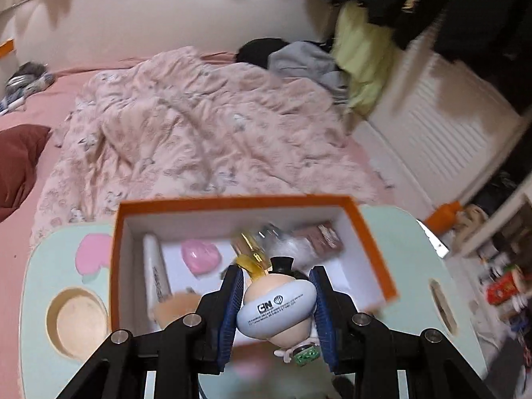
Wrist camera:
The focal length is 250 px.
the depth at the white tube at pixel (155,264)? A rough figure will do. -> 22 cm
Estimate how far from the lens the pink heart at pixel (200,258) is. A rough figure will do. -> 24 cm
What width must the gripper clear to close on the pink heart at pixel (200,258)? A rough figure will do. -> 4 cm
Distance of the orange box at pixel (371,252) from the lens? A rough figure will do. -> 24 cm
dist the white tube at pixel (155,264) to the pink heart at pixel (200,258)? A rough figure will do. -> 5 cm
